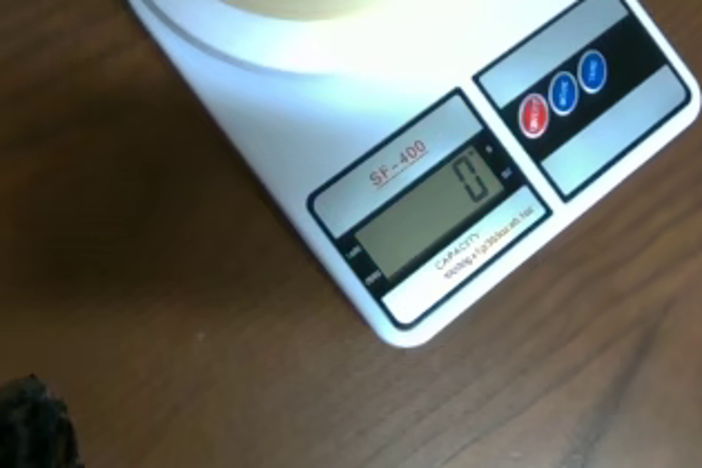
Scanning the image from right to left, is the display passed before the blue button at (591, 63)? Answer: no
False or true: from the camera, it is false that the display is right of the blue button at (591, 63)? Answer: true
